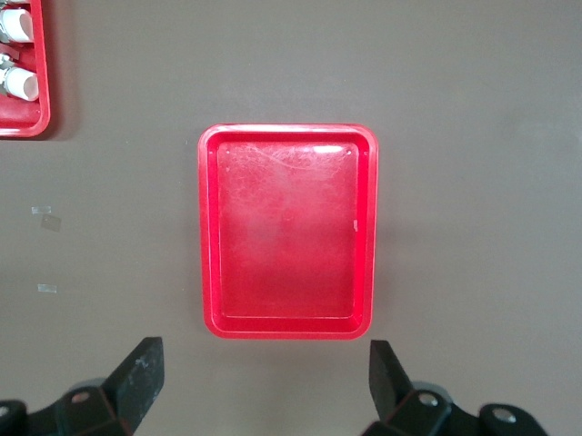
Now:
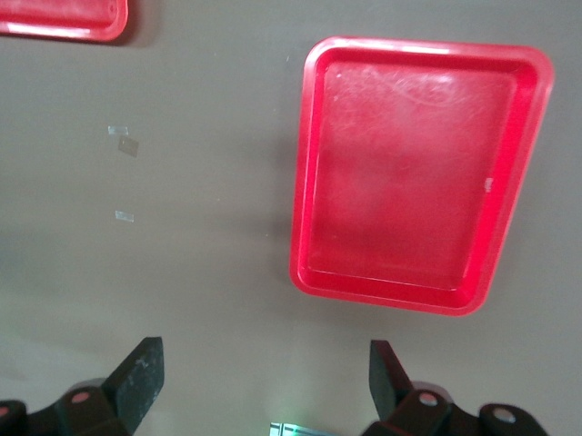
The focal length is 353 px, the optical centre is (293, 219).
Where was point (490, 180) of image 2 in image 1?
[356, 221]
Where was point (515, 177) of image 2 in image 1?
[370, 217]
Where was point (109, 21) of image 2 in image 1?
[34, 121]
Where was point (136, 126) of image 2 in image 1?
[59, 205]
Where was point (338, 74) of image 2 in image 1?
[227, 151]
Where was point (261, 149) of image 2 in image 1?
[171, 215]
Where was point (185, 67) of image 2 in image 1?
[101, 154]
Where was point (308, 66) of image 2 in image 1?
[200, 147]
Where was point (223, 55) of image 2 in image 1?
[133, 143]
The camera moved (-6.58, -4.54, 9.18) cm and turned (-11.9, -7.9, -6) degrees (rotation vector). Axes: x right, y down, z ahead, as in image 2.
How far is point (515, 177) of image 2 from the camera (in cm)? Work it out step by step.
Same point in image 1: (370, 217)
Lens distortion: small
Corrected for the turn = (370, 217) rotated by (11.9, 7.9, 6) degrees = (429, 152)
Disparity in x = 429 - 515 = -86 px
Pixels from centre = 429 - 293 = 136 px
Depth = (focal length * move right - pixels from centre * move ahead) / disparity = (353 * (-6.58) - 136 * 9.18) / (-86) = (-2322.74 - 1248.48) / (-86) = -3571.22 / (-86) = 41.5 cm
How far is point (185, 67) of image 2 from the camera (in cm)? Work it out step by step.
Same point in image 1: (101, 154)
Lens distortion: small
Corrected for the turn = (101, 154) rotated by (11.9, 7.9, 6) degrees = (161, 63)
Disparity in x = 161 - 185 = -24 px
Pixels from centre = 161 - 293 = -132 px
Depth = (focal length * move right - pixels from centre * move ahead) / disparity = (353 * (-6.58) - (-132) * 9.18) / (-24) = (-2322.74 - (-1211.76)) / (-24) = -1110.98 / (-24) = 46.3 cm
